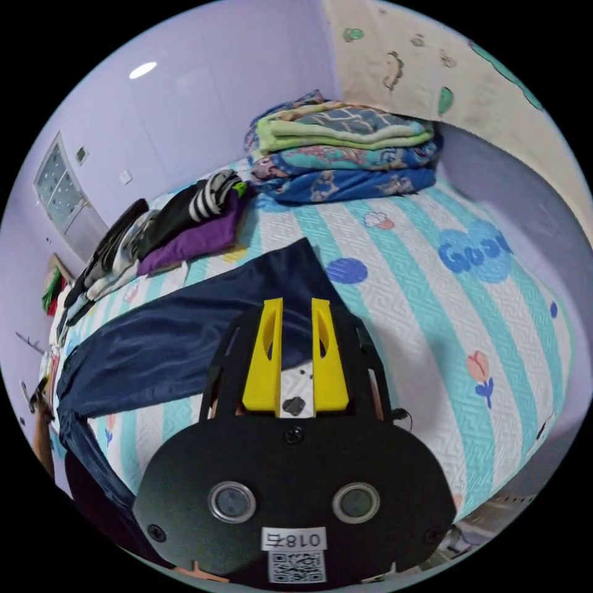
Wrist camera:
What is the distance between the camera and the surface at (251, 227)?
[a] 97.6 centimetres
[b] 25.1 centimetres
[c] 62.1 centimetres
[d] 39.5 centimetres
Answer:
[d] 39.5 centimetres
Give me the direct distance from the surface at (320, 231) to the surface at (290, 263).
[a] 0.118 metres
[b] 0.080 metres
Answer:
[a] 0.118 metres
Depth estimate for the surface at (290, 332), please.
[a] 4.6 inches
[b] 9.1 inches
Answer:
[b] 9.1 inches
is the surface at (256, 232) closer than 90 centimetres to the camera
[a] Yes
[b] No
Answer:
[a] Yes
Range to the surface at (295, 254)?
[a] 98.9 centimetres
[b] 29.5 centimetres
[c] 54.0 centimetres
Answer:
[b] 29.5 centimetres
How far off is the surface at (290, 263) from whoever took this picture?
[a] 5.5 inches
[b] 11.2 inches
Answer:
[b] 11.2 inches
